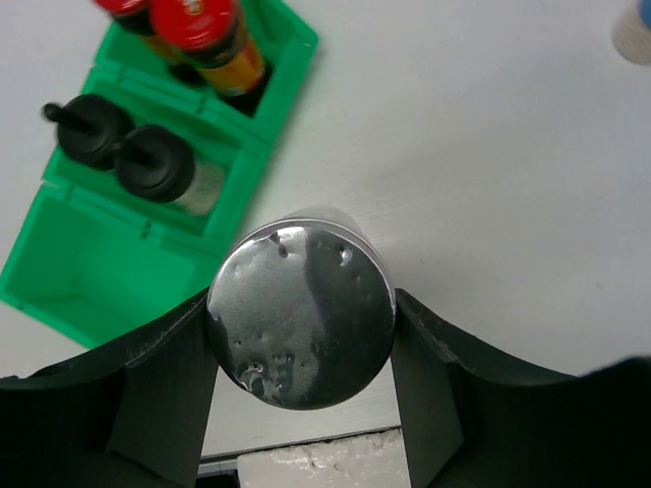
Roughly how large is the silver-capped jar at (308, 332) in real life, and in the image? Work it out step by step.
True size: about 5.8 cm
Edges: (268, 224), (335, 403)
Apparent size = sqrt((335 - 268)^2 + (403 - 224)^2) = 191 px
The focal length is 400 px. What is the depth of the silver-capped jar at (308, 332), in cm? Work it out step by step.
Depth = focal length * true size / apparent size = 400 * 5.8 / 191 = 12.1 cm
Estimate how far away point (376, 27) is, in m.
0.41
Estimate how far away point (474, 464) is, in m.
0.07
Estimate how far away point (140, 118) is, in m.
0.42
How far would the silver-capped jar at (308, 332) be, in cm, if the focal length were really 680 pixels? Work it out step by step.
Depth = focal length * true size / apparent size = 680 * 5.8 / 191 = 20.6 cm
